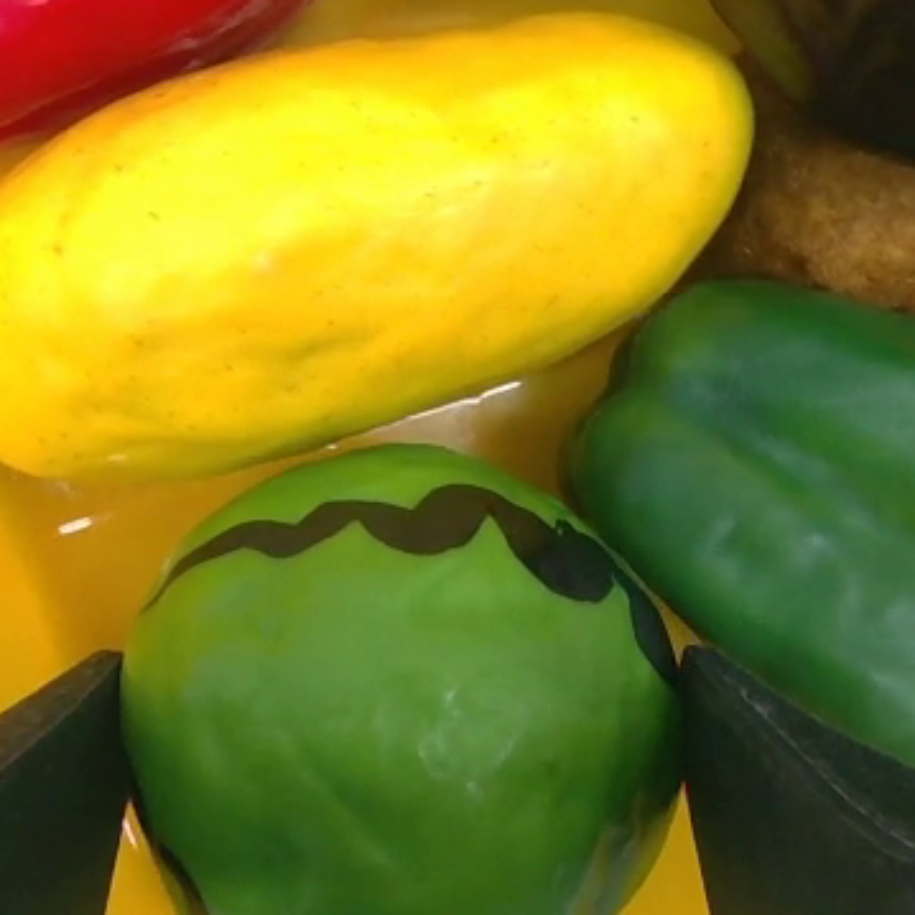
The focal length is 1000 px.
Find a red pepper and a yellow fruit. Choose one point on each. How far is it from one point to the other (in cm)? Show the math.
Red pepper: pixel (14, 16), depth ≈ 11.9 cm
Yellow fruit: pixel (332, 233), depth ≈ 12.2 cm
Offset in the image plane ≈ 4.6 cm
Depth offset = 12.2 - 11.9 = 0.3 cm
Straight-line distance = √(offset in the image plane² + depth offset²) = √(4.6² + 0.3²) = 4.6 cm
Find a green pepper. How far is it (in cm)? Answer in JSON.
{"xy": [906, 539], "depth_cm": 13.5}
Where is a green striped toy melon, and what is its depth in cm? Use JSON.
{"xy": [396, 742], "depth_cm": 10.5}
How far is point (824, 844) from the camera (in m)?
0.090
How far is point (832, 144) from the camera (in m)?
0.149
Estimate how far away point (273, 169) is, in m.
0.120
